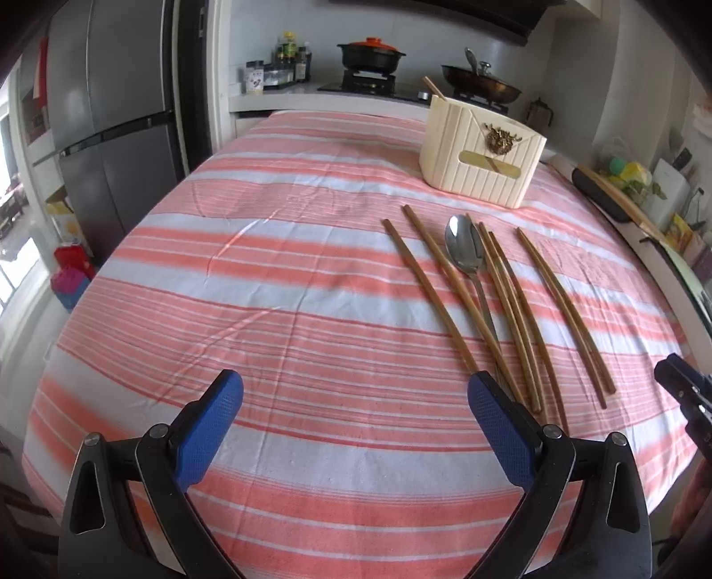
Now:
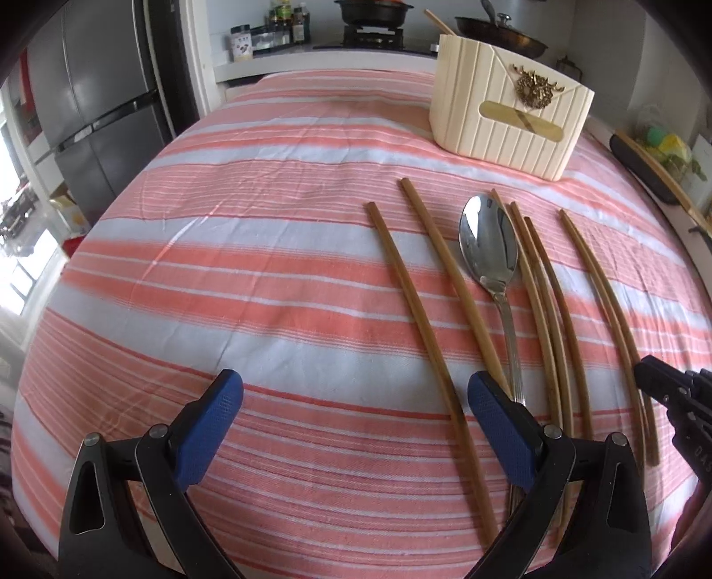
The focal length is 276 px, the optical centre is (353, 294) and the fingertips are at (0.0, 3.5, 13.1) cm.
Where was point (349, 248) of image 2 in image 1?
[377, 245]
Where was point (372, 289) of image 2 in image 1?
[394, 268]
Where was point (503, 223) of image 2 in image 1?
[473, 232]
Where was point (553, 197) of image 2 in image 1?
[512, 219]
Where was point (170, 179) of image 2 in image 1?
[221, 189]
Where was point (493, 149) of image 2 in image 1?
[467, 186]
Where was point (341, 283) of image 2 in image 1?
[375, 264]
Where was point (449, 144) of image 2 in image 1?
[435, 182]
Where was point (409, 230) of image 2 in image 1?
[412, 237]
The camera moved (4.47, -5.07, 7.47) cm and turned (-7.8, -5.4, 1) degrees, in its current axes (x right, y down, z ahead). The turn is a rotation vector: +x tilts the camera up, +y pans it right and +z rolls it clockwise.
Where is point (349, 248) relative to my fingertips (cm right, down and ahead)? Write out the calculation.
Match in image 1: (377, 245)
Lens distortion: small
Without the rotation = (377, 245) rotated by (7.8, 5.4, -1) degrees = (404, 203)
Parallax in x = 404 - 349 = 55 px
Pixels from centre = 404 - 353 = 51 px
Depth = (focal length · move right - pixels from centre · move ahead) / parallax = (276 · 4.47 - 51 · 7.47) / 55 = (1233.72 - 380.97) / 55 = 852.75 / 55 = 15.5 cm
Right of the camera = (x - centre x) · depth / focal length = (349 - 353) · 15.5 / 276 = -0.2 cm
Down from the camera = (y - centre y) · depth / focal length = (248 - 294) · 15.5 / 276 = -2.6 cm
Offset = (right, down, depth) - fingertips = (-0.2, -2.6, 15.5) - (0.0, 3.5, 13.1) = (-0.2, -6.1, 2.4) cm
Would closing now pinch that exact spot? no
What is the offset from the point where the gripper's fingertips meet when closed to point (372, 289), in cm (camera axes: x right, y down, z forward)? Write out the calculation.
Match in image 1: (394, 268)
Lens distortion: small
Without the rotation = (394, 268) rotated by (7.8, 5.4, -1) degrees = (422, 227)
Parallax in y = 227 - 289 = -62 px
Pixels from centre = 227 - 294 = -67 px
Depth = (focal length · move down - pixels from centre · move ahead) / parallax = (276 · (-5.07) - (-67) · 7.47) / (-62) = (-1399.32 - (-500.49)) / (-62) = -898.83 / (-62) = 14.5 cm
Right of the camera = (x - centre x) · depth / focal length = (372 - 353) · 14.5 / 276 = 1.0 cm
Down from the camera = (y - centre y) · depth / focal length = (289 - 294) · 14.5 / 276 = -0.3 cm
Offset = (right, down, depth) - fingertips = (1.0, -0.3, 14.5) - (0.0, 3.5, 13.1) = (1.0, -3.8, 1.4) cm
Would closing now pinch that exact spot? no
